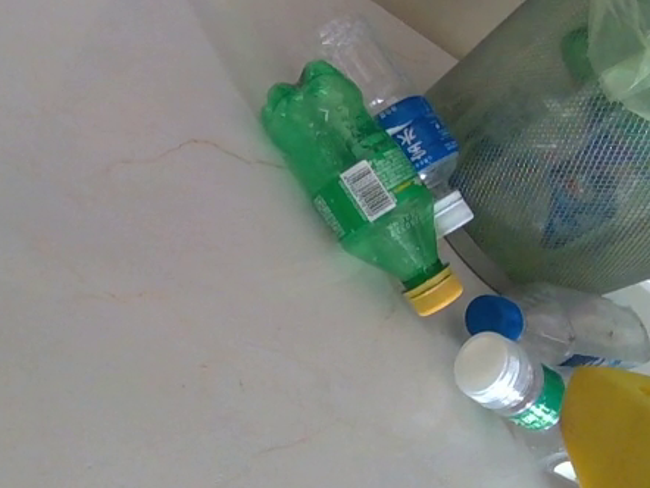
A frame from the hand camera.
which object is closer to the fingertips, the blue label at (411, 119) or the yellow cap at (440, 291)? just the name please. the yellow cap
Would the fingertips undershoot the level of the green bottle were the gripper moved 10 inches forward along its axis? no
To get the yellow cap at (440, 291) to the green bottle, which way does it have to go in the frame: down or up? up
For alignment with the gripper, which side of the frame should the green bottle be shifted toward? left
